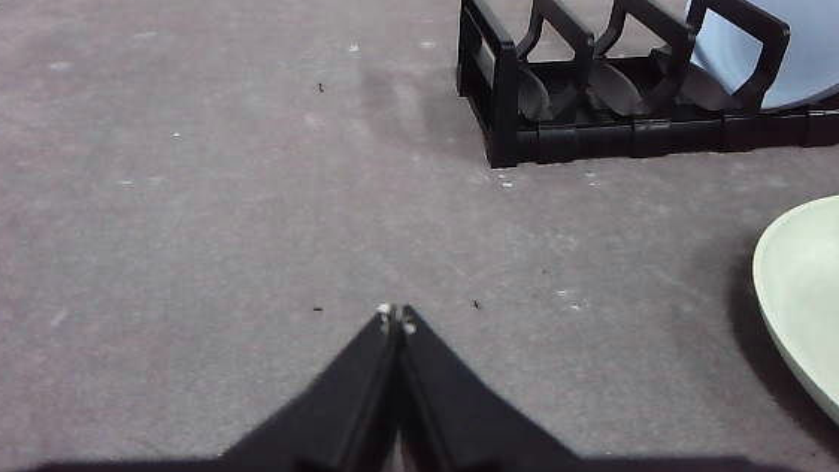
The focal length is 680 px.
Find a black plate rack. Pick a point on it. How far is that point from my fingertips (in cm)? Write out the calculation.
Where the fingertips would meet: pixel (401, 355), depth: about 12.3 cm
Black plate rack: pixel (591, 105), depth: about 45.6 cm
Forward = object depth - fingertip depth = 45.6 - 12.3 = 33.3 cm
Right of the fingertips: about 13.0 cm
Down from the fingertips: about -8.8 cm
Straight-line distance = sqrt(forward^2 + right^2 + down^2) = sqrt(33.3^2 + 13.0^2 + (-8.8)^2) = 36.8 cm
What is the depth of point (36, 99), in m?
0.498
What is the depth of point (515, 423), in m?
0.087
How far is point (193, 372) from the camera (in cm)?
27.9
